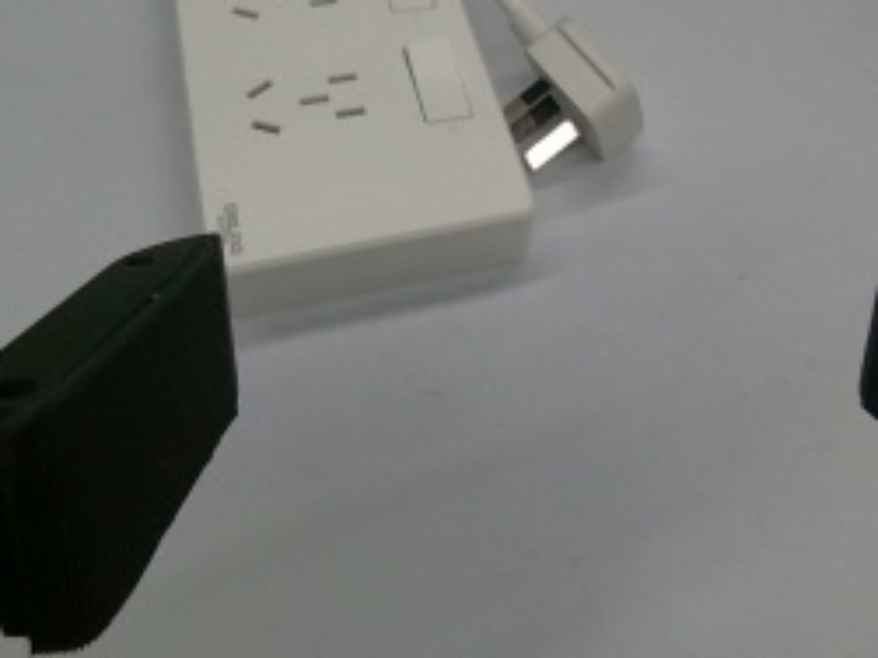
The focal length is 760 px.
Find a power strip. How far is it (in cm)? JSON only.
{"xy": [358, 162], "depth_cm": 20.3}
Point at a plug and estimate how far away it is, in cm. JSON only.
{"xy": [578, 103], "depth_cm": 21.3}
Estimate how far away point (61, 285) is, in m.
0.203
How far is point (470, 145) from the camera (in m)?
0.209
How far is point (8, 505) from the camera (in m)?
0.063
